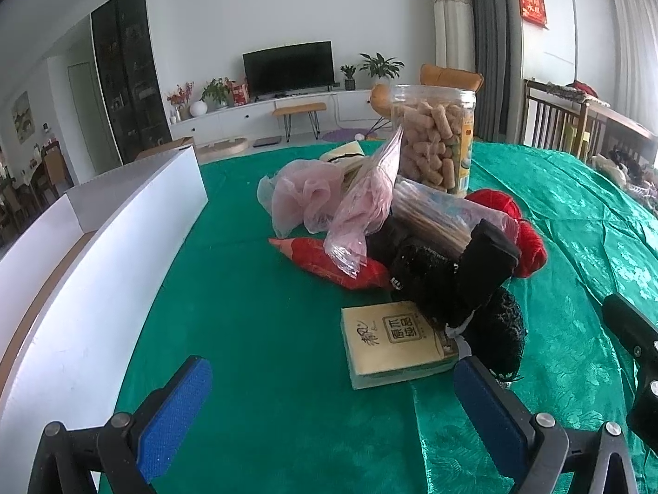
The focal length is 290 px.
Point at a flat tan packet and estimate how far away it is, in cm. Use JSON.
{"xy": [392, 343], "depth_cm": 14.9}
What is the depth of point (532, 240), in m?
0.191
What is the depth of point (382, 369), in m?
0.139
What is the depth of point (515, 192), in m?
0.351
